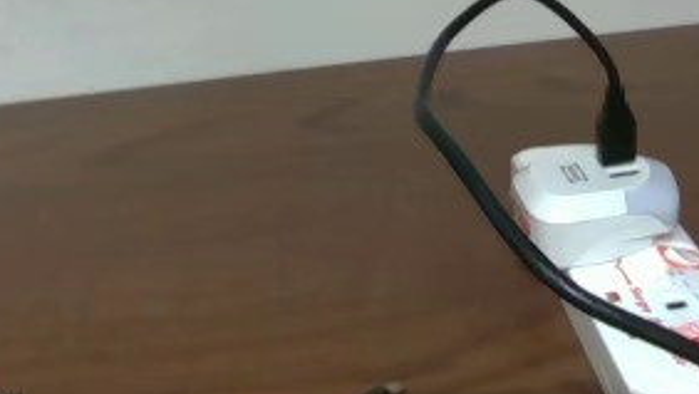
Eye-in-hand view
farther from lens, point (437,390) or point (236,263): Point (236,263)
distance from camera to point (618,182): 0.329 m
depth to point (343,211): 0.440 m
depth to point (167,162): 0.511 m
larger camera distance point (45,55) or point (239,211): Point (45,55)
